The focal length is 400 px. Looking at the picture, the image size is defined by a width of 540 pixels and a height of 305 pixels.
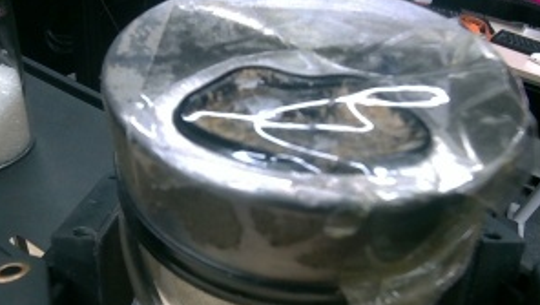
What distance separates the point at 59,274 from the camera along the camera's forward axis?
0.067m

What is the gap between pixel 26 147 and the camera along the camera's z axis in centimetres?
19.6

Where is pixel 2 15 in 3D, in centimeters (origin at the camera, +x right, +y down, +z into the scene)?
(-11.5, -5.9, 16.0)

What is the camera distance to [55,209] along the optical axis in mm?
175

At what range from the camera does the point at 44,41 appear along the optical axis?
1.478 metres

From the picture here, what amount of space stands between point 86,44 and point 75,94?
139.6 cm

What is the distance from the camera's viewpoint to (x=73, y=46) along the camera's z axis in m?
1.524

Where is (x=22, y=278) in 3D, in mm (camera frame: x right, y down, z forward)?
(-41, 21, 61)

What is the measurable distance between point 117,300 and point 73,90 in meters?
0.213

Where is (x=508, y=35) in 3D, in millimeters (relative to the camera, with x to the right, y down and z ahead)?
(757, -373, 1359)

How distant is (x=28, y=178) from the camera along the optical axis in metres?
0.185

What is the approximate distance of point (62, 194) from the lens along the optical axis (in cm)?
18.3

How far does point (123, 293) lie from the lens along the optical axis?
0.080m

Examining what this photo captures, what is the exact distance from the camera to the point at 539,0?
142.4cm
